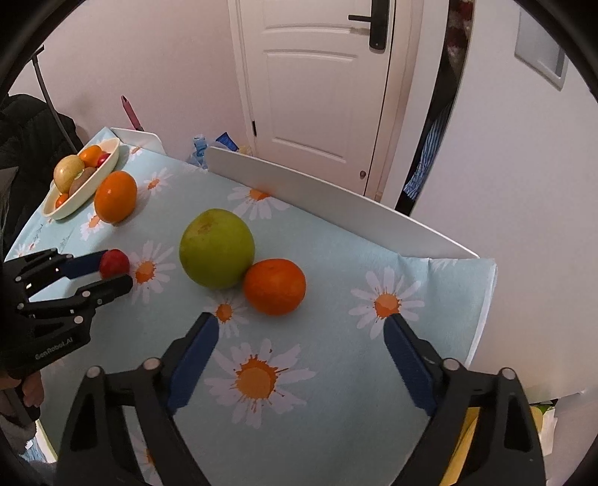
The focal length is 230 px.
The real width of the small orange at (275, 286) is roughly 3.9 cm.
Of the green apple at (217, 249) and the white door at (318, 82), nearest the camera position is the green apple.
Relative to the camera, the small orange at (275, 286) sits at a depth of 12.8 cm.
